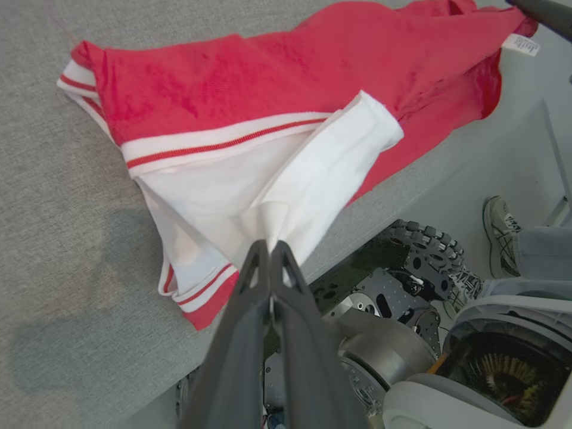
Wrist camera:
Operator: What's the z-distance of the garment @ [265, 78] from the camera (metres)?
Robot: Its depth is about 0.192 metres.
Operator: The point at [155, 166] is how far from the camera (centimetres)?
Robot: About 15.5 centimetres.
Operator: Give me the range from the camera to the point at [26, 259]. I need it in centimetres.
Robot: Maybe 15.6 centimetres.
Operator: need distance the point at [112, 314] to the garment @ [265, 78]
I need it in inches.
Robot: Somewhere around 7.1 inches.
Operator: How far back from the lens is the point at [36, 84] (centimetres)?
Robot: The depth is 15.6 centimetres.
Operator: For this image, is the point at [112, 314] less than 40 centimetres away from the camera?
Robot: Yep.
